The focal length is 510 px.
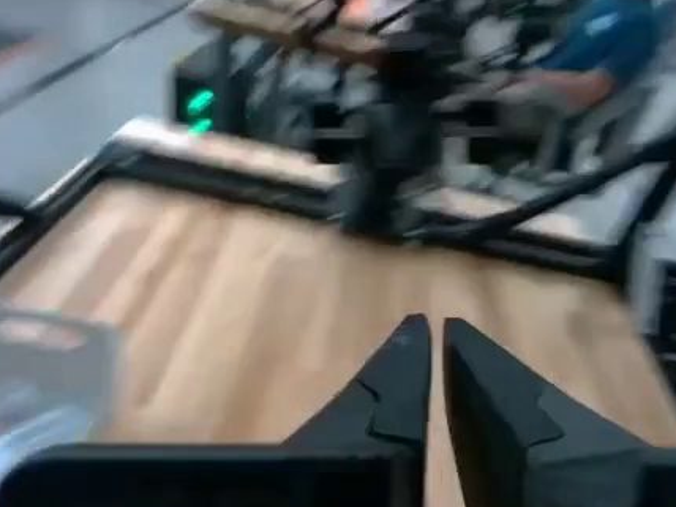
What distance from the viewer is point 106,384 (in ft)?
1.254

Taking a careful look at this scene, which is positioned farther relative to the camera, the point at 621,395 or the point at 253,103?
the point at 253,103

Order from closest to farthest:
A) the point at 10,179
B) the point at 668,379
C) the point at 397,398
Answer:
the point at 397,398 → the point at 668,379 → the point at 10,179

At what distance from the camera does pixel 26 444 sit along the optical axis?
393 millimetres

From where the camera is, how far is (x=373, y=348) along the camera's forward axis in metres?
0.539

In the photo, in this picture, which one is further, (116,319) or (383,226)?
(383,226)

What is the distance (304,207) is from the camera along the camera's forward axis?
70.7 centimetres

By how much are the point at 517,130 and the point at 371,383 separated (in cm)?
47.1

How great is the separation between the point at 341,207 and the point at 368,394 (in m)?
0.643

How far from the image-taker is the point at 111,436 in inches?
16.32

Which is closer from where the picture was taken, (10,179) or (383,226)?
(383,226)

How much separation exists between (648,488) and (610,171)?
0.687 metres

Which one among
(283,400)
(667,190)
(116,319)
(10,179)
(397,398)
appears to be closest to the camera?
(397,398)

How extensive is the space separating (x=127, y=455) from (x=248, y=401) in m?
0.443

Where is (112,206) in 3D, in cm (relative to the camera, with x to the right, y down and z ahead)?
(-27.5, -5.8, 66.3)

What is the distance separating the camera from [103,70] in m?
3.327

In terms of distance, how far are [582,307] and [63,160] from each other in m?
2.398

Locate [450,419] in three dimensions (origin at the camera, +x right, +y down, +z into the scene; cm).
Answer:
(2.0, 2.9, 8.9)

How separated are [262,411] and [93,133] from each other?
2588 mm

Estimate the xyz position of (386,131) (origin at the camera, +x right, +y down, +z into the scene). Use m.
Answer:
(0.047, -0.116, 0.488)

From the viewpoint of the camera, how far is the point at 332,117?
19.74 inches

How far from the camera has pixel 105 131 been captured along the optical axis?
2697 millimetres

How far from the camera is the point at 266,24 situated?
1558 mm
